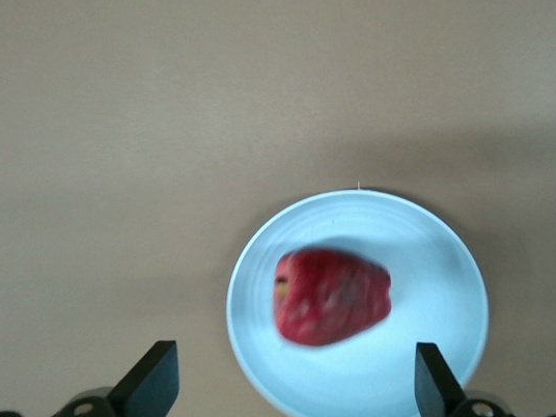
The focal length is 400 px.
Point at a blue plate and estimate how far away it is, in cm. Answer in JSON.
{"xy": [350, 386], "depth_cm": 33.2}
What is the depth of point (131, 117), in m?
0.32
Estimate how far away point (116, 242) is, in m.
0.34
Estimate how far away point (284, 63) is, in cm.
30.2
